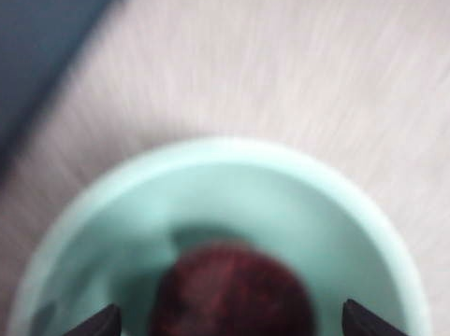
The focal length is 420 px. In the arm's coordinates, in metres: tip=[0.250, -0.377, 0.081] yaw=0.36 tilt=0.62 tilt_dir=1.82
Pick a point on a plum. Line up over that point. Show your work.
Plum: pixel (231, 332)
Going straight down, the gripper lands at: (236, 314)
Error right in the picture ≈ -0.001 m
Error up in the picture ≈ -0.005 m
Picture right, in the arm's axes = (cos(yaw), sin(yaw)) = (cos(0.36), sin(0.36)) = (0.936, 0.352)
Picture up, in the arm's axes = (-sin(yaw), cos(yaw)) = (-0.352, 0.936)
Move = error right * picture right + error up * picture up = -0.001 * (0.936, 0.352) + (-0.005) * (-0.352, 0.936) = (0.001, -0.005) m
New position = tip + move = (0.250, -0.377) + (0.001, -0.005) = (0.251, -0.382) m
Distance to move = sqrt(0.001^2 + (-0.005)^2) = 0.005 m
Lined up before the move (within 0.02 m)? 0.005 < 0.02, so yes
